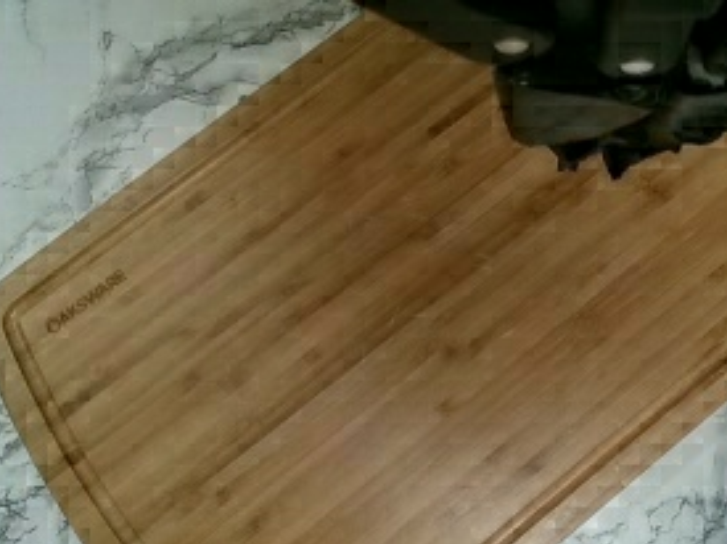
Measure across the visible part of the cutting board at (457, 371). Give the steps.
Physical size ~ 29.7 cm
Edge pixels: (251, 96), (574, 527)
Apparent size = sqrt((574 - 251)**2 + (527 - 96)**2) = 539 px
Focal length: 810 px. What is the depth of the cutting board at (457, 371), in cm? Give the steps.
Depth = focal length * physical size / apparent size = 810 * 29.7 / 539 = 44.6 cm
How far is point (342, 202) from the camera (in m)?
0.447
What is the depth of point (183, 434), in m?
0.425
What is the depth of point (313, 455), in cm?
42.1
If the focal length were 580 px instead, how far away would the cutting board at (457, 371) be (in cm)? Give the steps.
Depth = focal length * physical size / apparent size = 580 * 29.7 / 539 = 32.0 cm
